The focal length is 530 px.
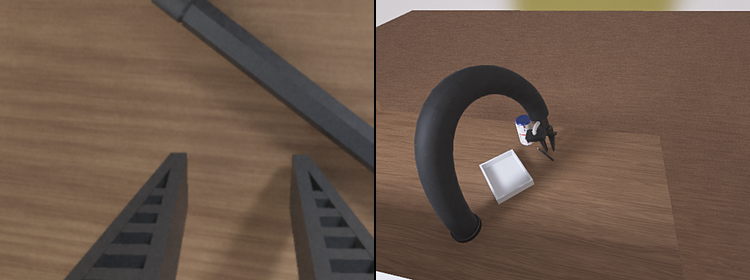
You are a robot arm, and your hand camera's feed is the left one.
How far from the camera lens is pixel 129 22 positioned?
13.9cm

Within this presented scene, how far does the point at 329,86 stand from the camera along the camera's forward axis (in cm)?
12.8

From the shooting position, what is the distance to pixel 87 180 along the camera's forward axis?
6.14 inches

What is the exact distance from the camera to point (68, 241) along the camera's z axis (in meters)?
0.164

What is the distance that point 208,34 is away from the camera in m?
0.125

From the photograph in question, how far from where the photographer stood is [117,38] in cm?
14.1
